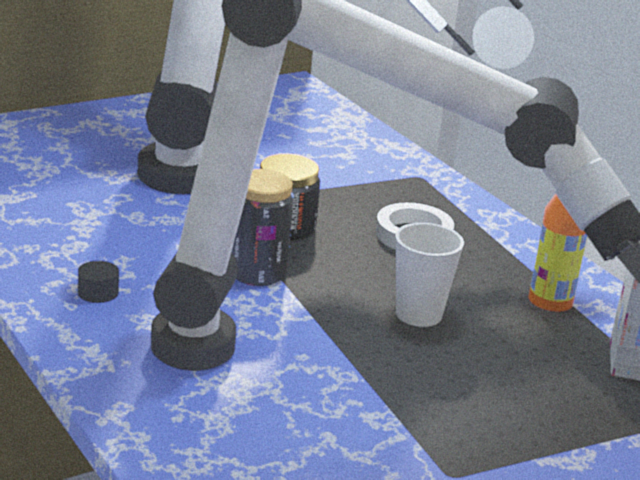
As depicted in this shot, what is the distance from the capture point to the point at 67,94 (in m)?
2.114

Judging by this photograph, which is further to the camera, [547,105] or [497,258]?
[497,258]

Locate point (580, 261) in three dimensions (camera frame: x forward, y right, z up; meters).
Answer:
(1.643, 0.331, -0.027)

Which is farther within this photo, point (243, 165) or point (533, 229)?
point (533, 229)

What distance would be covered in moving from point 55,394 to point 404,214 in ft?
2.057

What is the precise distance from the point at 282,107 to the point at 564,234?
71.9 cm

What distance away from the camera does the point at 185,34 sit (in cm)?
177.8

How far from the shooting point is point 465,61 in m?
1.354

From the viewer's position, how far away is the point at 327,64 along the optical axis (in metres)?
3.452

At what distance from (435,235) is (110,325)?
41.5 centimetres

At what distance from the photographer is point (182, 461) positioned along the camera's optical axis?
1.328 m

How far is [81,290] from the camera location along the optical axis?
5.196 ft

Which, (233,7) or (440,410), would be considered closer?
(233,7)

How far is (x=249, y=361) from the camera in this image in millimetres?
1501

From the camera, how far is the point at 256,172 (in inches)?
64.44

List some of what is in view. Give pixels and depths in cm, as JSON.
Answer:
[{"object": "jar", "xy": [264, 229], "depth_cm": 160.9}, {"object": "bottle", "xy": [557, 259], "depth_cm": 163.0}]

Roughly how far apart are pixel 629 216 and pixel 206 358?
0.493 m

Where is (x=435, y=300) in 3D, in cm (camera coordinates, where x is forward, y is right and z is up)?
(158.3, 14.2, -7.4)
